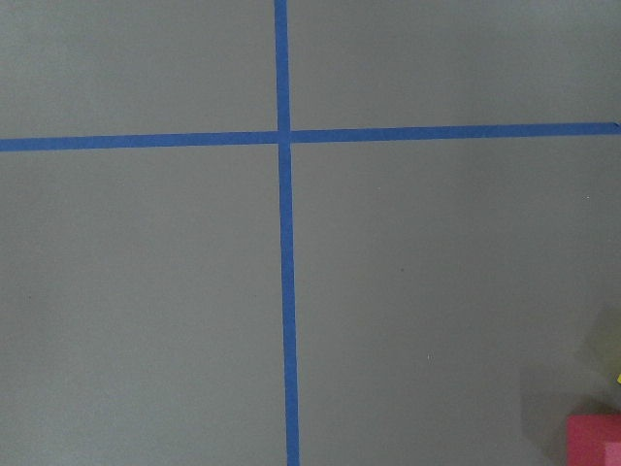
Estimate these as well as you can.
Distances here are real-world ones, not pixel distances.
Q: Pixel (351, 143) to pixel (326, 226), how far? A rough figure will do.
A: My estimate is 7 cm.
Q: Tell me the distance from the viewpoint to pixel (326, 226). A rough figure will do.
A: 36 cm, roughly.
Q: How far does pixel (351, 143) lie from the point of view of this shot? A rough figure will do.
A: 36 cm.
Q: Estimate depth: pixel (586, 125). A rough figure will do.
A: Around 36 cm.
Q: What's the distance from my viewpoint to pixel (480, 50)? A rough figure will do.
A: I'd say 36 cm.
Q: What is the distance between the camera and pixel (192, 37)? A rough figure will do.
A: About 36 cm.
